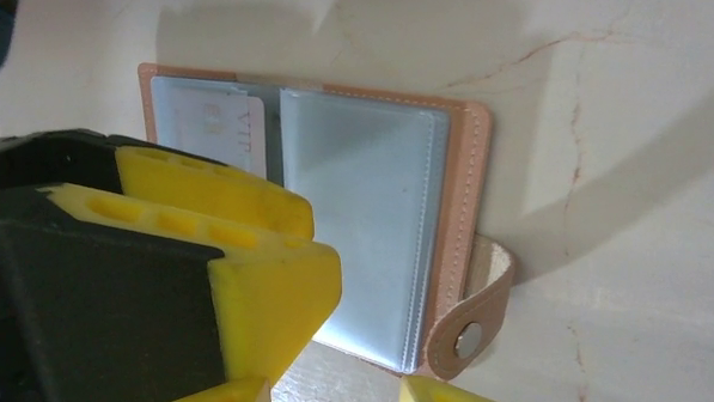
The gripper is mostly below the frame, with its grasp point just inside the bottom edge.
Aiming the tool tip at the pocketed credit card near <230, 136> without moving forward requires 4.2 cm left and 2.2 cm up.
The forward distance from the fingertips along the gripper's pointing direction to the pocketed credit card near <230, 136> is 11.4 cm.
